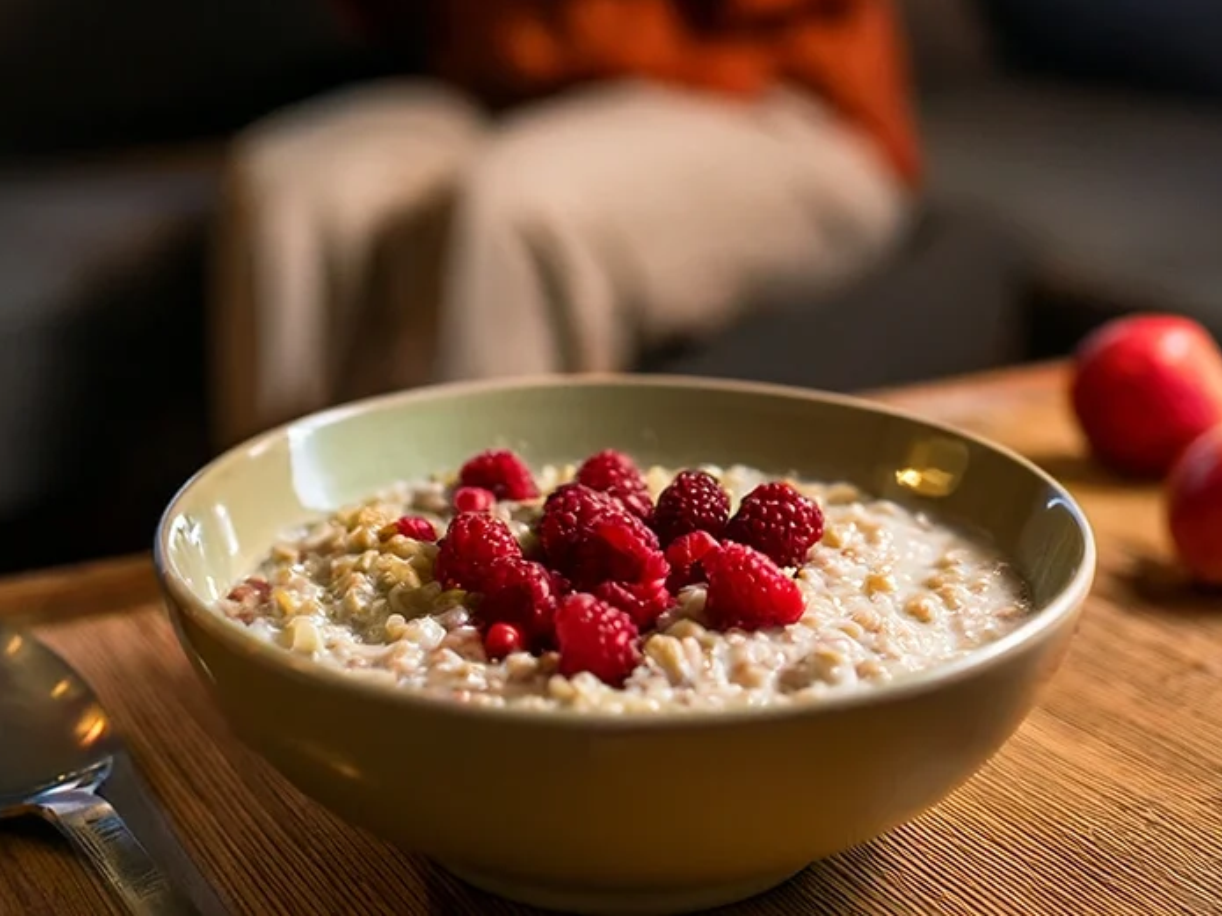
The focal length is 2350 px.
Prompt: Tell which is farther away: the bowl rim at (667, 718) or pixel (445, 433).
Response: Pixel (445, 433)

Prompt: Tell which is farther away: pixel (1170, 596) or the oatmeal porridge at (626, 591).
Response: Pixel (1170, 596)

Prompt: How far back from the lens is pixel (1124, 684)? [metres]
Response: 0.469 metres

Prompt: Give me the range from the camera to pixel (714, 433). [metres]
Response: 0.502 metres

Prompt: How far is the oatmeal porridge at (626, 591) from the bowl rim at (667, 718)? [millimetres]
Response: 55 millimetres

